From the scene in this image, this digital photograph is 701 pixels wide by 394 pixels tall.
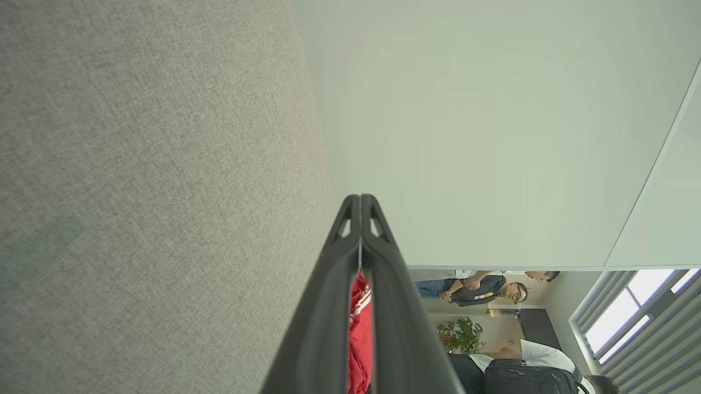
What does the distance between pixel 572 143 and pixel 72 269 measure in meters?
0.85

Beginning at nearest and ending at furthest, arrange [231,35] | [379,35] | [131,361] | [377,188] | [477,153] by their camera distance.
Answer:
1. [131,361]
2. [231,35]
3. [379,35]
4. [477,153]
5. [377,188]

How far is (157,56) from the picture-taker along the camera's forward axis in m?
0.14

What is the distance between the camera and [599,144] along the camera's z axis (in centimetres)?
62.1

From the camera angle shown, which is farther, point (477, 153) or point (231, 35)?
point (477, 153)

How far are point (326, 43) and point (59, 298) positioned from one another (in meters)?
0.68

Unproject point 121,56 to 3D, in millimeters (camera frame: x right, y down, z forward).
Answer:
(-107, -62, 121)

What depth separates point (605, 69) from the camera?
1.788ft

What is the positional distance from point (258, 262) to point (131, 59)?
6.40 inches

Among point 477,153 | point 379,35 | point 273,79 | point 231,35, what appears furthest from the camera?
point 477,153

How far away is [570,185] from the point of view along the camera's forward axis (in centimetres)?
68.2

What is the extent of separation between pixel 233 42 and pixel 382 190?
2.217 feet

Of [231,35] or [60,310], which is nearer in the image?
[60,310]

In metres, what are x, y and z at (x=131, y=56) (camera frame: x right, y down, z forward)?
(-0.106, -0.064, 0.125)

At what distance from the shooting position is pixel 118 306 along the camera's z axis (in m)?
0.13

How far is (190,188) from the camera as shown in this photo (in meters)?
0.16

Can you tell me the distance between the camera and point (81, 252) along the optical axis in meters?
0.11

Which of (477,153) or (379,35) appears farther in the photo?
(477,153)

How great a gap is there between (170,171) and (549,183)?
0.82 m

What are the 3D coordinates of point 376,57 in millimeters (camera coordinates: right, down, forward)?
(64, -320, 653)

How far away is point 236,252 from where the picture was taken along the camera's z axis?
0.653ft

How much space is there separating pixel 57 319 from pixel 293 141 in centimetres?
22.4

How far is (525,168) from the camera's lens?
0.68 m
